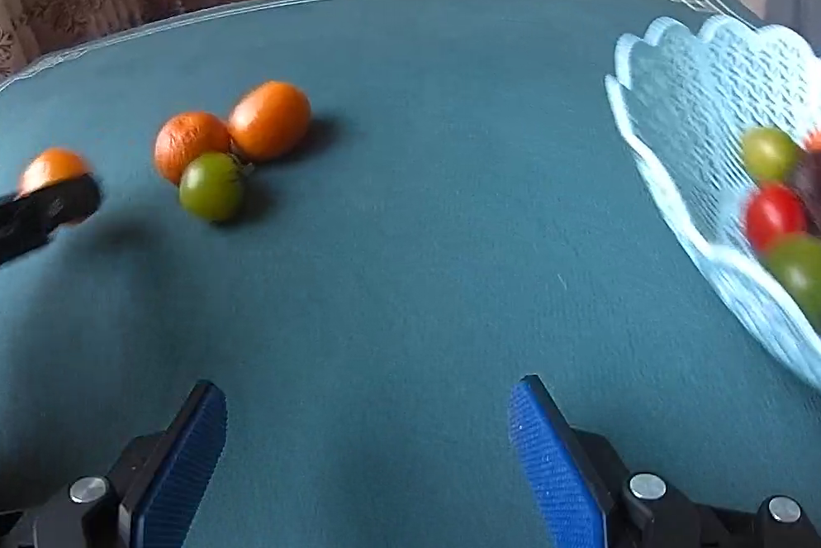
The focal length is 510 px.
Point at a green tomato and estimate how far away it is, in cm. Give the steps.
Pixel: (214, 180)
Edge pixels: (202, 217), (223, 154)
Span in pixels = √((223 - 202)² + (217 - 154)²) = 66 px
True span ≈ 2.9 cm
Distance from the camera = focal length × true span / span in pixels = 510 × 2.9 / 66 = 22.4 cm
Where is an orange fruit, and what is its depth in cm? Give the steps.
Pixel: (273, 116)
Edge pixels: (236, 144), (306, 97)
Span in pixels = √((306 - 236)² + (144 - 97)²) = 84 px
True span ≈ 4.1 cm
Distance from the camera = focal length × true span / span in pixels = 510 × 4.1 / 84 = 24.9 cm
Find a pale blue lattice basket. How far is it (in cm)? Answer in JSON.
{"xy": [723, 79], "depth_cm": 18.7}
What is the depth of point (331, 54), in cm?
32.9
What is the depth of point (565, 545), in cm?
7.4
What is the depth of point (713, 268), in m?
0.103
